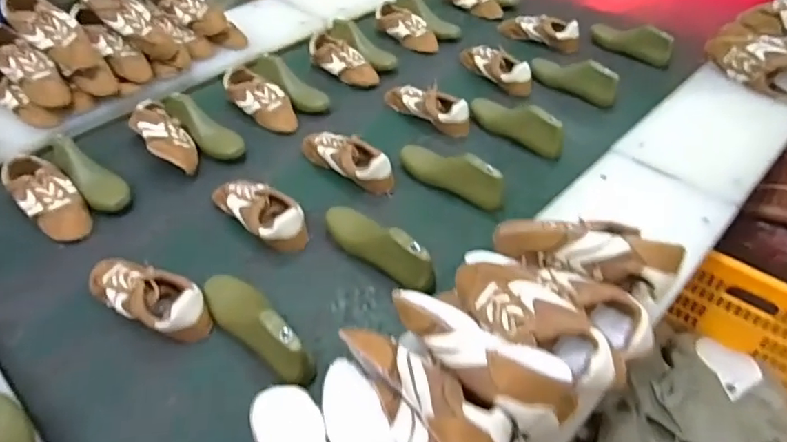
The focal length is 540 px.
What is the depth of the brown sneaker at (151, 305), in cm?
81.1
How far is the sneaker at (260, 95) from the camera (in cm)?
121.0
